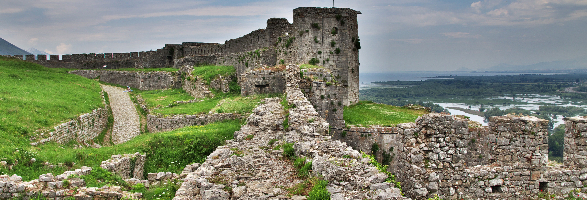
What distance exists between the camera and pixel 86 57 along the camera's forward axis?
146 ft

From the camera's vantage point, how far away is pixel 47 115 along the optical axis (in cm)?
1372

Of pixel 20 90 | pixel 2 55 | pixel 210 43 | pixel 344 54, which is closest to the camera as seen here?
pixel 20 90

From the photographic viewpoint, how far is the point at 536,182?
712 centimetres

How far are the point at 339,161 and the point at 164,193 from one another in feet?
12.1

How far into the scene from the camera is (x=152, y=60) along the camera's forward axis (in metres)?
43.0

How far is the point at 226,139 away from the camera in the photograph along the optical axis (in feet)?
39.6

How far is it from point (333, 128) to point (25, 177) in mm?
9950

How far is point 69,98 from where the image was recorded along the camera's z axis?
60.5 feet

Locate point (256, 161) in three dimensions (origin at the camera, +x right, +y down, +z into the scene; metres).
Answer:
(-0.73, 1.22, 6.96)

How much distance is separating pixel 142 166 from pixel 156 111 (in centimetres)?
888

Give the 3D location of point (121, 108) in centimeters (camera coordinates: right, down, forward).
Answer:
(-1237, 59, 2501)

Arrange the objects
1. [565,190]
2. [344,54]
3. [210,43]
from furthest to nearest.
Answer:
1. [210,43]
2. [344,54]
3. [565,190]

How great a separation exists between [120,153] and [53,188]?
3780mm

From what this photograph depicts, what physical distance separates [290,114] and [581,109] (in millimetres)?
38805

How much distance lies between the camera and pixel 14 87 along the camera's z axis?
1726 centimetres

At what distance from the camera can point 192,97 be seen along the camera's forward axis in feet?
83.1

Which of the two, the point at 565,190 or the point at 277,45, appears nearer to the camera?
the point at 565,190

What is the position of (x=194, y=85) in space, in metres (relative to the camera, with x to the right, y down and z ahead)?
(-7.37, -1.11, 26.01)

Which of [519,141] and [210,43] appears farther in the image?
[210,43]

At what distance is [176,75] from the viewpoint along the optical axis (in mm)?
32485

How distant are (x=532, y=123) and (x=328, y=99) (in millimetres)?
7985

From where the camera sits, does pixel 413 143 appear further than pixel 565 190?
No
